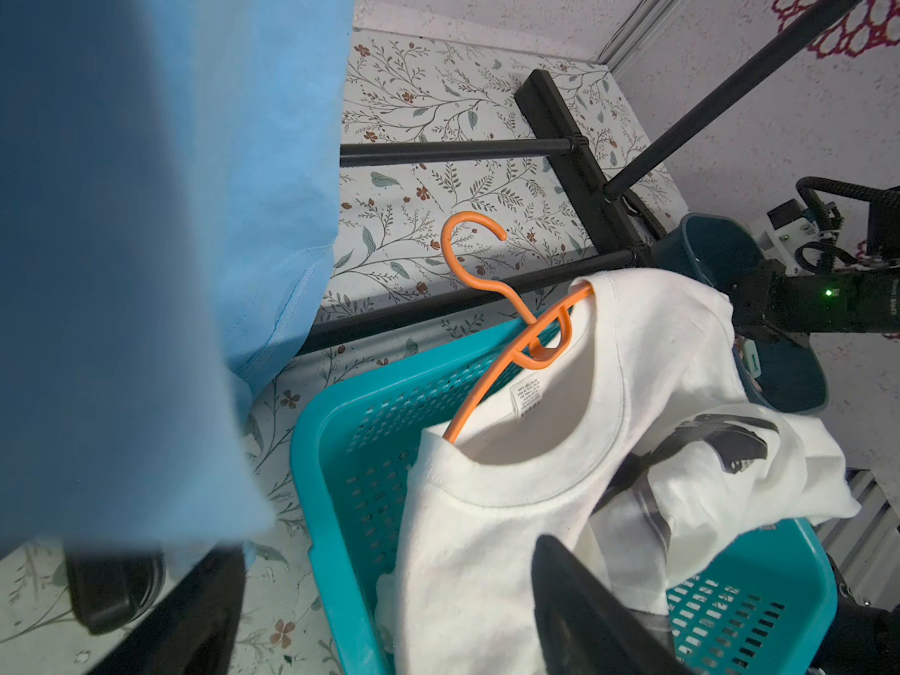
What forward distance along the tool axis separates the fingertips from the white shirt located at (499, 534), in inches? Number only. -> 2.7
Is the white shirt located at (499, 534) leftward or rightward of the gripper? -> right
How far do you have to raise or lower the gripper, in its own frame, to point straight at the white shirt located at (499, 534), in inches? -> down: 3.2
